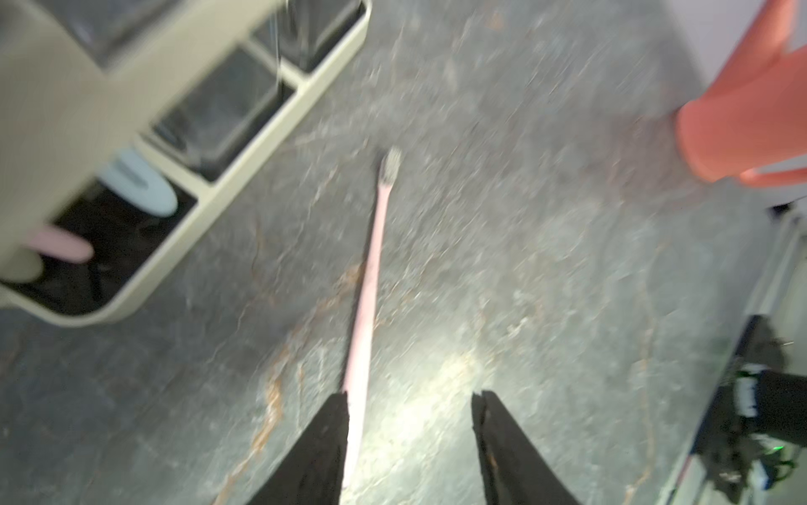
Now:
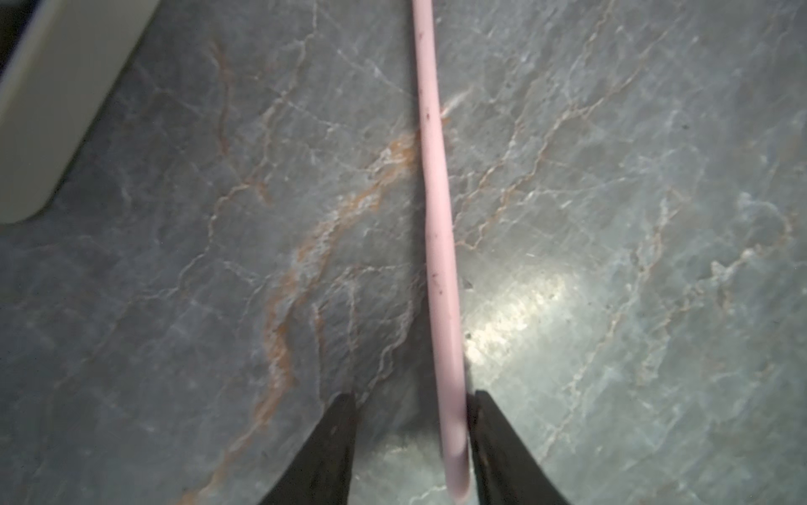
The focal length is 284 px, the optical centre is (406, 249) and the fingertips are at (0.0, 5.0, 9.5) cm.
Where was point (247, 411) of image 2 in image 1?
[248, 442]
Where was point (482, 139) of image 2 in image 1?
[392, 268]
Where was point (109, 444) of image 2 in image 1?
[140, 481]
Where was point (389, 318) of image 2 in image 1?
[343, 369]
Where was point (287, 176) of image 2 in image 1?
[288, 289]
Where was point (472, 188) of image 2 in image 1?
[387, 293]
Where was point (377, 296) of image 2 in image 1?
[337, 355]
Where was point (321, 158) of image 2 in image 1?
[308, 280]
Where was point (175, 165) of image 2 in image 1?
[223, 285]
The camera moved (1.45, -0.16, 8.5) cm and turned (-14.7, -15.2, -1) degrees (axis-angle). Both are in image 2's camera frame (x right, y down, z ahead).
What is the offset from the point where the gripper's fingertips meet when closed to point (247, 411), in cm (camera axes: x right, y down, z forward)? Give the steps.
In image 1: (248, 442)
Lens distortion: small
With the camera's turn undone = (248, 442) rotated by (14.7, 15.2, 1) degrees = (346, 336)
Disparity in x = 346 − 247 = 99 px
Pixels from centre = 346 − 406 = -60 px
Depth = (focal length × move right − pixels from centre × move ahead) / disparity = (284 × 1.45 − (-60) × 8.5) / 99 = (411.8 − (-510)) / 99 = 921.8 / 99 = 9.3 cm
Right of the camera ≈ -5.2 cm
Down from the camera ≈ 5.0 cm
From the fingertips = (right, down, depth) − fingertips = (-5.2, 5.0, 9.3) − (0.0, 5.0, 9.5) = (-5.2, 0.0, -0.2) cm
Between the fingers? no
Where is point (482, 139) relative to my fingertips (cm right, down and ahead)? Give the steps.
In image 1: (392, 268)
Lens distortion: small, but non-square pixels can throw off triangulation
Estimated depth ≈ 9.2 cm
Right of the camera ≈ 2.5 cm
Down from the camera ≈ -3.3 cm
From the fingertips = (right, down, depth) − fingertips = (2.5, -3.3, 9.2) − (0.0, 5.0, 9.5) = (2.5, -8.3, -0.3) cm
Between the fingers? no
